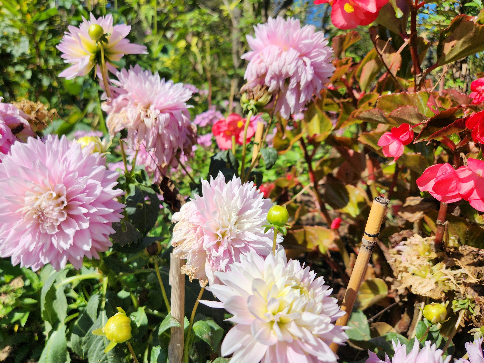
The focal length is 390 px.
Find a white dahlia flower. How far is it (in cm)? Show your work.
Location: (221, 228)
Opposite edges: (182, 267), (259, 192)
Apparent size = √((259 - 182)² + (267 - 192)²) = 107 px
Actual size ≈ 10.1 cm
Depth = focal length · actual size / apparent size = 390 · 10.1 / 107 = 36.8 cm
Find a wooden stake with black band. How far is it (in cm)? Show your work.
Location: (362, 260)
Opposite edges: (334, 351), (383, 197)
Apparent size = √((383 - 334)² + (351 - 197)²) = 162 px
Actual size ≈ 15.6 cm
Depth = focal length · actual size / apparent size = 390 · 15.6 / 162 = 37.6 cm
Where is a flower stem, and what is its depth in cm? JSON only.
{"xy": [187, 344], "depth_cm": 45.2}
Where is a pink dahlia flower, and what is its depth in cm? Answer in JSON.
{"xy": [50, 203], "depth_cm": 38.8}
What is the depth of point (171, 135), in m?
0.495
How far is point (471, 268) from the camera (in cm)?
46.6
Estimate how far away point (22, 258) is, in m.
0.398
